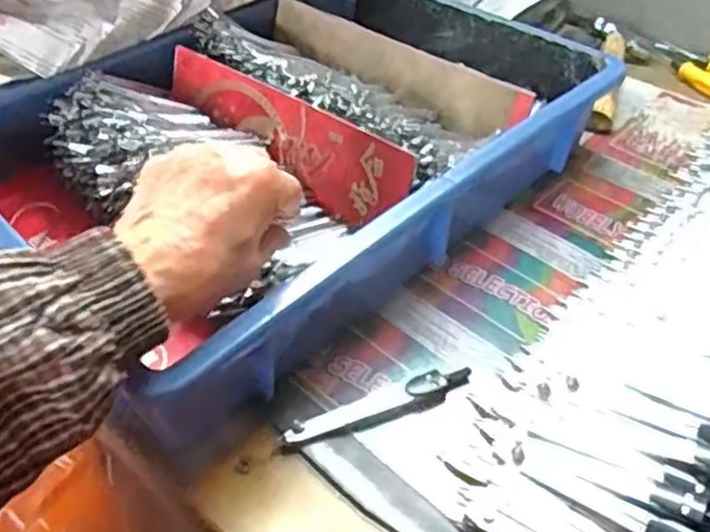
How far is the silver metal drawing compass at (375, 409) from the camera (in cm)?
38.5
